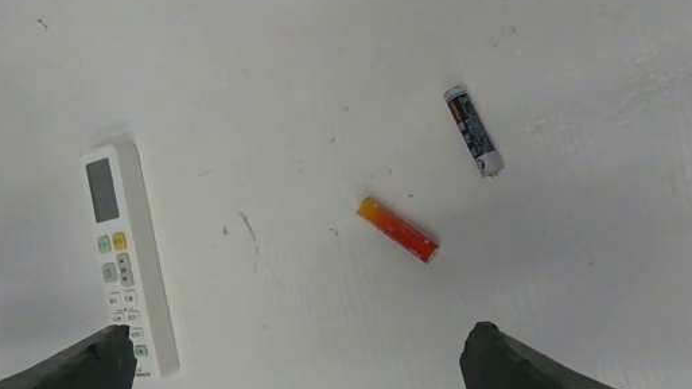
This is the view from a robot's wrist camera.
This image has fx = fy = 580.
To widen the gripper's gap from the red-orange cylindrical battery at (383, 218), is a move to the left or to the right needed?
Answer:
Left.
Does a forward translation of 0.075 m carry the gripper's fingertips past the point level with the dark grey battery at (485, 155)?
Answer:
Nope.
Does shifting the gripper leftward increase its distance from the dark grey battery at (485, 155)?
Answer:
Yep.
